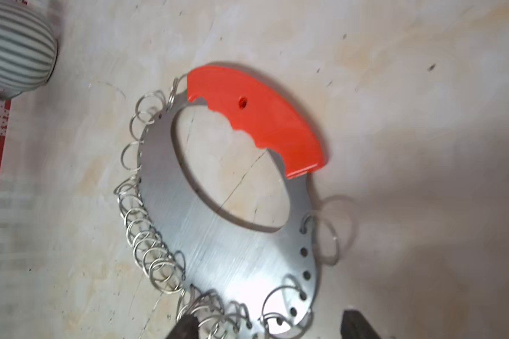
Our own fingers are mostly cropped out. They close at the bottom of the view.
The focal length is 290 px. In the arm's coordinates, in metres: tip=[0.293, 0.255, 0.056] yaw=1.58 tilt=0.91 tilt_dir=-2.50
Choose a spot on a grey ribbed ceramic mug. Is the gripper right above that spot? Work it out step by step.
Grey ribbed ceramic mug: at (10, 57)
Going straight down, the gripper lands at: (323, 312)
Gap right in the image ≈ -0.362 m
Gap up in the image ≈ 0.230 m
Image right, in the arm's axes = (cos(yaw), sin(yaw)) = (cos(1.58), sin(1.58)) = (-0.009, 1.000)
Image up, in the arm's axes = (-sin(yaw), cos(yaw)) = (-1.000, -0.009)
Move = gap right · image right + gap up · image up = -0.362 · (-0.009, 1.000) + 0.230 · (-1.000, -0.009) = (-0.227, -0.364) m
Goal = tip + move = (0.293, 0.255) + (-0.227, -0.364) = (0.066, -0.109) m
Distance to move = √((-0.227)² + (-0.364)²) = 0.429 m
Lined up (within 0.02 m)? 0.429 ≥ 0.02, so no
